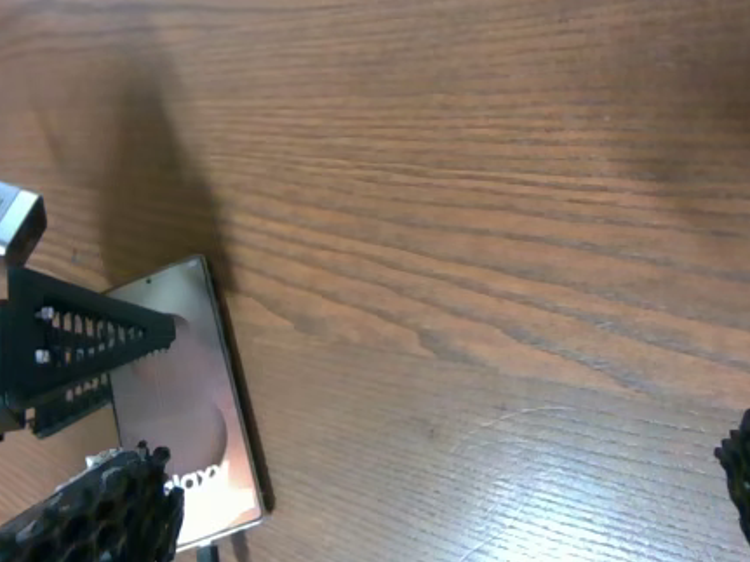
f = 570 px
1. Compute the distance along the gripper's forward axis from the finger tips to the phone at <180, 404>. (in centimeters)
20.0 cm
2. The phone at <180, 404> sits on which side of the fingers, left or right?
left
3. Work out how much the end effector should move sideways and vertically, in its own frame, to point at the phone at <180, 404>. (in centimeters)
left: 14.9 cm and down: 13.9 cm
